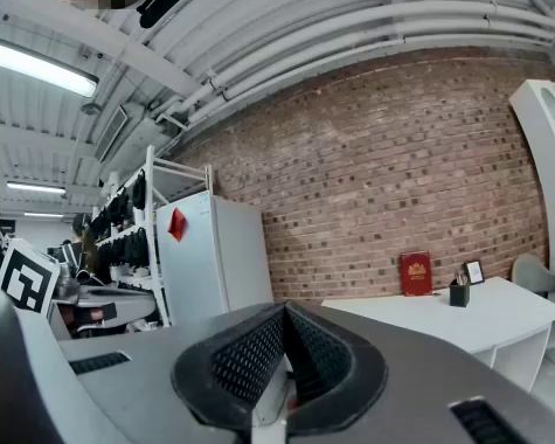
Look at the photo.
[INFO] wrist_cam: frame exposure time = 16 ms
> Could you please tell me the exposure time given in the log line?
The logged exposure time is 16 ms.
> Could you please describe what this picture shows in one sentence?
A wide-angle view from a gripper shows a workshop-like room with a brick wall, a white desk holding a few items, a tall pale cabinet or fridge, and shelving full of dark items.
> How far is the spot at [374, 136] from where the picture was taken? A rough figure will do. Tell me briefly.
About 102 centimetres.
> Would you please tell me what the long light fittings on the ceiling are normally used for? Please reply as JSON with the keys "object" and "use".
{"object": "ceiling light", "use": "lighting the room"}
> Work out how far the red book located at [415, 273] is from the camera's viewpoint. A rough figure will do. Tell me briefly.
Somewhere near 86 centimetres.
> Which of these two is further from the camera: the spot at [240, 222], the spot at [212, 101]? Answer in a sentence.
The spot at [212, 101] sits farther back.
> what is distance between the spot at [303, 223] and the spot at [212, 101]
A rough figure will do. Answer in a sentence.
They're about 134 centimetres apart.
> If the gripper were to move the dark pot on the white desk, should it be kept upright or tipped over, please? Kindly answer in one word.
Upright
